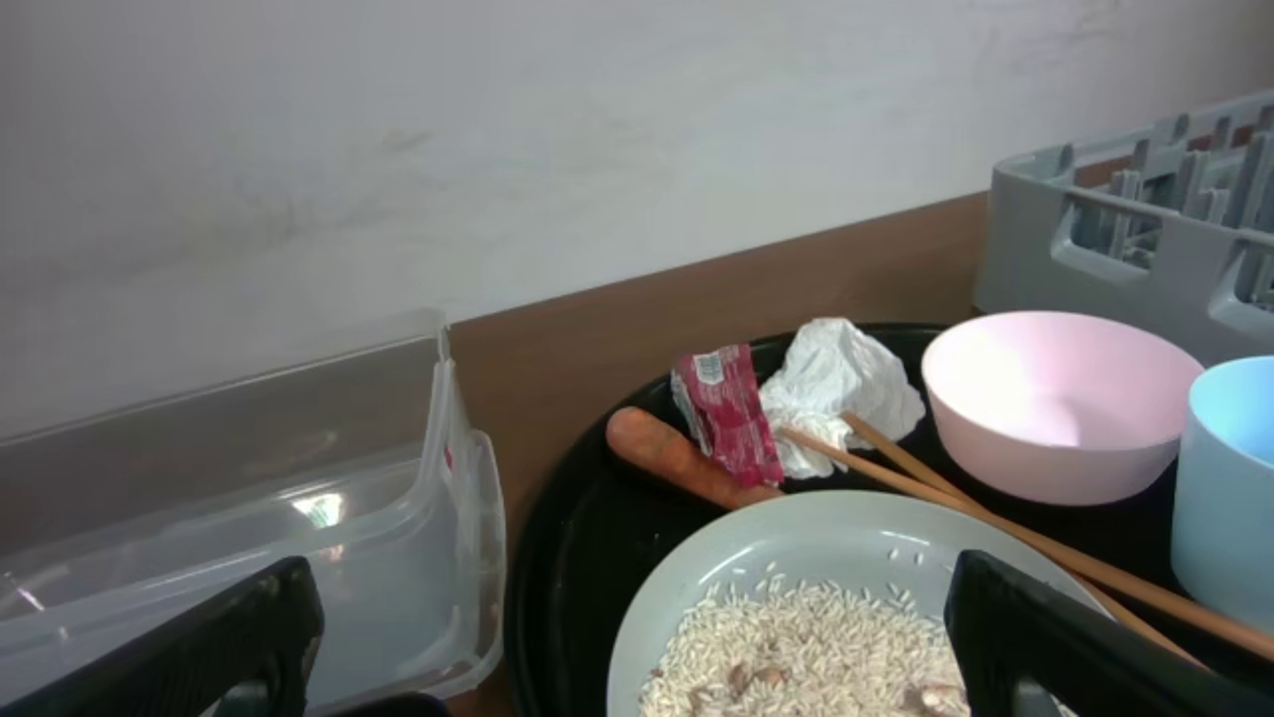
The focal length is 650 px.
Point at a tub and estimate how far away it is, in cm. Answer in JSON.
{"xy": [241, 520], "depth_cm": 40.4}
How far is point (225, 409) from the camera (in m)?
0.39
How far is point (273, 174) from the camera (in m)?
0.53
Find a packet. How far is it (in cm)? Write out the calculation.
Position in the image: (721, 407)
Edge pixels: (690, 431), (763, 411)
Apparent size = √((763 − 690)² + (431 − 411)²) = 76 px
True size ≈ 4.2 cm
Depth = focal length × true size ÷ apparent size = 650 × 4.2 ÷ 76 = 35.9 cm
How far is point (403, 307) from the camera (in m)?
0.60
